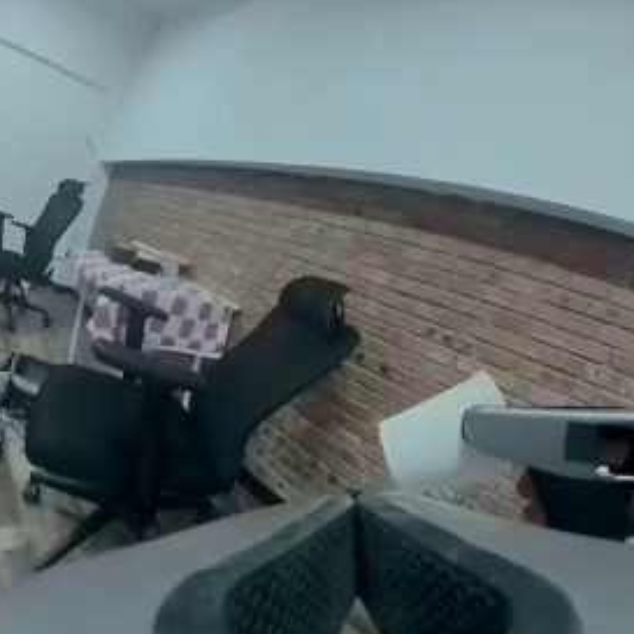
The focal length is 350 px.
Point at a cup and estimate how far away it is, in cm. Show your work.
Position in the image: (426, 449)
Opposite edges: (435, 395), (461, 486)
Span in pixels = √((461 − 435)² + (486 − 395)²) = 95 px
Real span ≈ 5.9 cm
Distance from the camera = focal length × real span / span in pixels = 350 × 5.9 / 95 = 21.7 cm
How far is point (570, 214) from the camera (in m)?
0.868
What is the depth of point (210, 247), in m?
1.829
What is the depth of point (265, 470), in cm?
143.1
